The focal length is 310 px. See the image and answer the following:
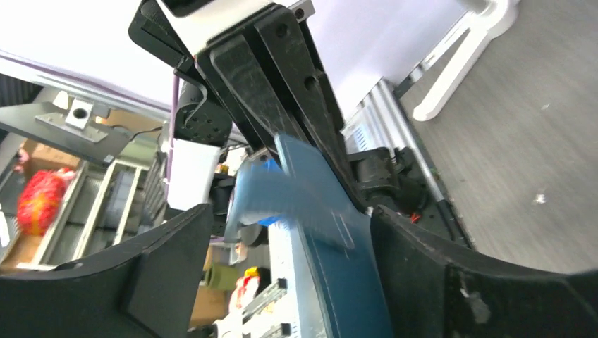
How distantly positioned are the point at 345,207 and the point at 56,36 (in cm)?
66.4

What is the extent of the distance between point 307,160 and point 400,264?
7.0 cm

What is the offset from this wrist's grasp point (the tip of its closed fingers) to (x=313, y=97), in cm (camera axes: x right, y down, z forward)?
(1.3, -6.1, 2.4)

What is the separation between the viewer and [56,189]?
3.372 metres

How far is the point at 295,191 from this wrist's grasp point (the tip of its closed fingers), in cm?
1.8

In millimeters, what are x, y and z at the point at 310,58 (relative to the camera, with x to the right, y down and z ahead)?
(9, -64, 171)

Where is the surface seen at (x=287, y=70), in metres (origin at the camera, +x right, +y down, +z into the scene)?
(-0.004, -0.056, 0.168)

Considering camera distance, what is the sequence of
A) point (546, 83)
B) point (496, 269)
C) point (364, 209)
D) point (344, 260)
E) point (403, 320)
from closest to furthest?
point (496, 269) → point (403, 320) → point (344, 260) → point (364, 209) → point (546, 83)

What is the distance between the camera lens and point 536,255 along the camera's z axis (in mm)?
355

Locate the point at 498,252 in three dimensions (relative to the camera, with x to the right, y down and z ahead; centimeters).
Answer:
(26.4, 10.4, 39.2)

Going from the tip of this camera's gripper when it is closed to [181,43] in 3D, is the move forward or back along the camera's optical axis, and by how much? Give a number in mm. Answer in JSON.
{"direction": "forward", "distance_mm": 84}

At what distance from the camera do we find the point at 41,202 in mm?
3228

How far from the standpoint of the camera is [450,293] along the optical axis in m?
0.074

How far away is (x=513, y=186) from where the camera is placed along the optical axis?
397 millimetres

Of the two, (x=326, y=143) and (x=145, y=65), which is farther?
(x=145, y=65)

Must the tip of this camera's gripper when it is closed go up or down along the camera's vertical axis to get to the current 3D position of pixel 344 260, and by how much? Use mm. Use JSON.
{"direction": "down", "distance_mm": 19}

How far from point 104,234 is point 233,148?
11.574ft

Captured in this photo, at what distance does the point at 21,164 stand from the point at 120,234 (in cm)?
133.7

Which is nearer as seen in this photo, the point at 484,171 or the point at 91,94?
the point at 484,171

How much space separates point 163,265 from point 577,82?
1.599ft

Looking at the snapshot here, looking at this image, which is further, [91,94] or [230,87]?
[91,94]

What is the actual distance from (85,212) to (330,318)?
427.1 centimetres

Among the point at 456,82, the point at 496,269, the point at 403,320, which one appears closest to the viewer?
the point at 496,269

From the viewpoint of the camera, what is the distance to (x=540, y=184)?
370 mm

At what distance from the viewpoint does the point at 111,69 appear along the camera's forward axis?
60.9cm

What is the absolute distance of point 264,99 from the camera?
17.2 cm

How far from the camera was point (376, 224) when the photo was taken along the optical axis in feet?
0.450
